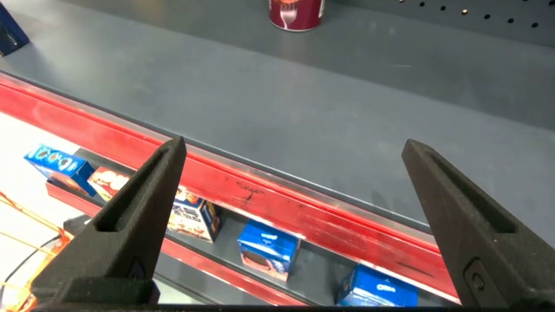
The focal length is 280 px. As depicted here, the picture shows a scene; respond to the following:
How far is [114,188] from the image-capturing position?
0.578 m

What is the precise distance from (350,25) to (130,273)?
1.269 ft

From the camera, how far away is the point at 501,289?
7.0 cm

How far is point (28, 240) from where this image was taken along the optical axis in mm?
1095

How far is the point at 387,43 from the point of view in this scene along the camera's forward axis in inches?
13.90

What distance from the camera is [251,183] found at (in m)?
0.241

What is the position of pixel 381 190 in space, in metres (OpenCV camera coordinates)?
(0.087, 0.029, 0.231)

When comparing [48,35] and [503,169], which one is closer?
[503,169]

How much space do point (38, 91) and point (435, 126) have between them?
0.396 metres

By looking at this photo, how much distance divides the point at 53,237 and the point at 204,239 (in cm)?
89.7

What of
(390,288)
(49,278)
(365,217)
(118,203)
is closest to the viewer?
(49,278)

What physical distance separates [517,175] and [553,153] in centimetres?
5.2

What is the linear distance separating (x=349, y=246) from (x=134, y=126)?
0.729 feet

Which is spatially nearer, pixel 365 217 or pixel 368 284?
pixel 365 217

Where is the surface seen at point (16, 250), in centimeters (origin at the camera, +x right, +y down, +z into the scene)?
(-99.6, 37.3, 108.6)

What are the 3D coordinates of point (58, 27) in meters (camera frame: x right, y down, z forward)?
(-0.277, -0.162, 0.359)

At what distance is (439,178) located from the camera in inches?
3.83

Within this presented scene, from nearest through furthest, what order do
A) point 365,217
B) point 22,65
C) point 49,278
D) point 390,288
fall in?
1. point 49,278
2. point 365,217
3. point 22,65
4. point 390,288

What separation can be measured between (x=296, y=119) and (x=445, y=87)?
0.174 m

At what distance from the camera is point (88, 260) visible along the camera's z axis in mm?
66

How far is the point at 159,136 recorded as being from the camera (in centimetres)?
25.7

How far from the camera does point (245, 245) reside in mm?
482

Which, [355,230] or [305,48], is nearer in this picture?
[355,230]
